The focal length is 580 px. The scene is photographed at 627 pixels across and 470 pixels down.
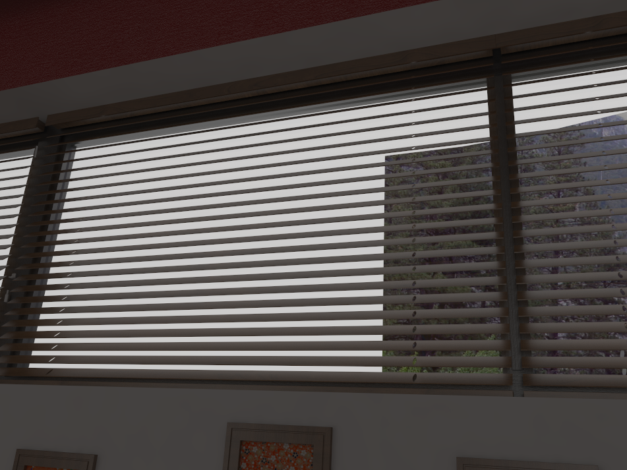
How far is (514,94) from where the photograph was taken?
1478 mm

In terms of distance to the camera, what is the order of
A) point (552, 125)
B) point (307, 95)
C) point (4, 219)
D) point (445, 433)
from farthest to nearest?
point (4, 219) → point (307, 95) → point (552, 125) → point (445, 433)

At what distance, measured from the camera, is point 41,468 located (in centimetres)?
118

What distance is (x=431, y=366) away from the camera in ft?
4.09

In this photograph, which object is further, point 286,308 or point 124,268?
point 124,268

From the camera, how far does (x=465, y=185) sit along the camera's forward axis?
4.72ft

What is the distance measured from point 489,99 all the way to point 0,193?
5.36 ft

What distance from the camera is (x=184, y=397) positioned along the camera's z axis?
1.12m

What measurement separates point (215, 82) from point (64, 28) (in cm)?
54

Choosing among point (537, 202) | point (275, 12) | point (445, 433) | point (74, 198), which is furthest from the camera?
point (74, 198)

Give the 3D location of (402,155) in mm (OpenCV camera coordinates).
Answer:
(232, -206, 1528)

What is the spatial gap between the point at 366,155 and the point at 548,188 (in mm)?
476

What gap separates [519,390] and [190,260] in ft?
3.02

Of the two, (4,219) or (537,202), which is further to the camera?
(4,219)

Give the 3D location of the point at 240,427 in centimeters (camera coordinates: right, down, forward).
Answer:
(-13, 35, 105)

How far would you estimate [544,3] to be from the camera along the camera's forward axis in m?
1.36

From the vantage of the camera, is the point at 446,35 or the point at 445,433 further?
the point at 446,35

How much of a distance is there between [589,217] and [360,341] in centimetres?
58

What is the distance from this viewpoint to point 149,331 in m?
1.54

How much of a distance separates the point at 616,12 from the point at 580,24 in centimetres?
8

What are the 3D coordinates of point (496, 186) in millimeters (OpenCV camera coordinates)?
(435, -114, 1394)

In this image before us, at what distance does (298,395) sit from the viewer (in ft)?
3.44

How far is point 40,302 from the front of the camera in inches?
66.4
